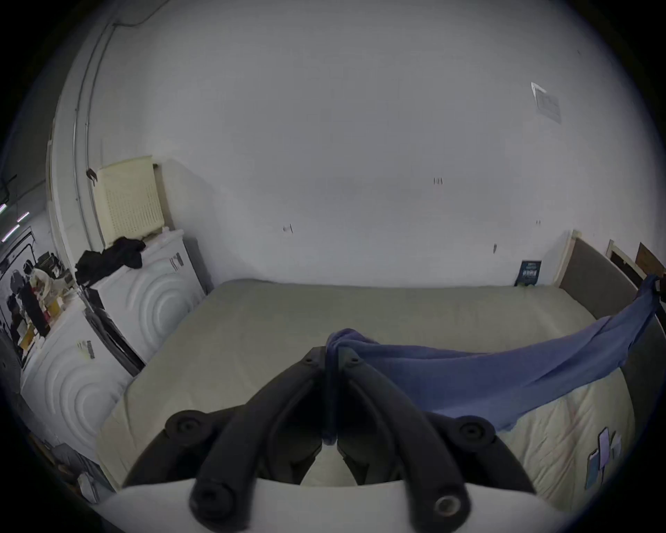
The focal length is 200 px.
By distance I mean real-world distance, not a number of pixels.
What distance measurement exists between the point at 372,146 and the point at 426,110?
268 mm

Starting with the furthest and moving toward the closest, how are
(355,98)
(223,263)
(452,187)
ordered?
1. (223,263)
2. (452,187)
3. (355,98)

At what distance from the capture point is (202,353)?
1.823 feet

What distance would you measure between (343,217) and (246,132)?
575 mm

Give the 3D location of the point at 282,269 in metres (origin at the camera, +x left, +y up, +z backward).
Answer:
(0.259, -0.010, -0.976)

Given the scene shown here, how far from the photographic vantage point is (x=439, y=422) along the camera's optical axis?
5.0 centimetres

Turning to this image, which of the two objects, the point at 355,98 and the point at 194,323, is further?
the point at 194,323

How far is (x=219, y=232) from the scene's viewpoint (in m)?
0.94

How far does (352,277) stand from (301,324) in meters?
0.35

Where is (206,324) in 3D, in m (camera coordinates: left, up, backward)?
(0.526, -0.237, -0.690)

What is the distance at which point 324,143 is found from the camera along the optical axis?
0.66 metres

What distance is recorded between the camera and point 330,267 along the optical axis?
0.92 meters

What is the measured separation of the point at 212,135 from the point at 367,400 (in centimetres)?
108.8

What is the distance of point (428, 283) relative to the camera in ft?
2.86

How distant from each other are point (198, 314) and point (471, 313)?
114.9 centimetres

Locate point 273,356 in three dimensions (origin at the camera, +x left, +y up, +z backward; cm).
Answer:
(18.7, -28.0, -55.9)

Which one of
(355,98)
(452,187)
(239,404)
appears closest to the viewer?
(239,404)

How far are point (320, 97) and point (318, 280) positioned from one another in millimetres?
820

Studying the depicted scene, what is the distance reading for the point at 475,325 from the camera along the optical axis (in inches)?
22.58

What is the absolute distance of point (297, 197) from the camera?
2.577 ft

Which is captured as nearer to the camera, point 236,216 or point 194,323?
point 194,323

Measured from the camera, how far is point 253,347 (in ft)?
1.94
